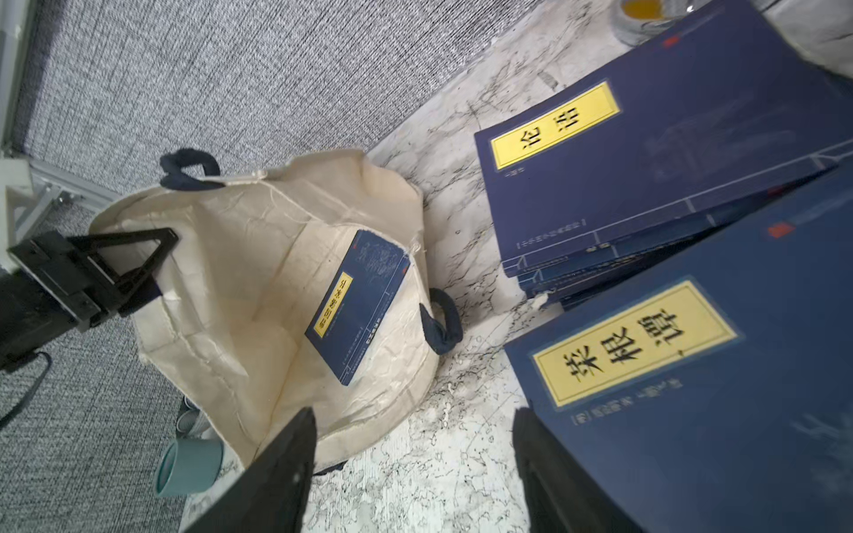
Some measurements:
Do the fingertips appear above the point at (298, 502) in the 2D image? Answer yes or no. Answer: Yes.
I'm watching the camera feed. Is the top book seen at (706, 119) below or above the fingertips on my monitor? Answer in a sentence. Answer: The top book seen at (706, 119) appears above the fingertips in the image.
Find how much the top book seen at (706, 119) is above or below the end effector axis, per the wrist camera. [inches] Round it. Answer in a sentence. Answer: Moving 3 in up aligns it.
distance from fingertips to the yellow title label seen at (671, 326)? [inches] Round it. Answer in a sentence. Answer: It's 6 in.
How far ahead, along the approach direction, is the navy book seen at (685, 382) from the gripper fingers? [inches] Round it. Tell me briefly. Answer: The navy book seen at (685, 382): 2 in.
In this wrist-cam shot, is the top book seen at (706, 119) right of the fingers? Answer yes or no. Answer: Yes
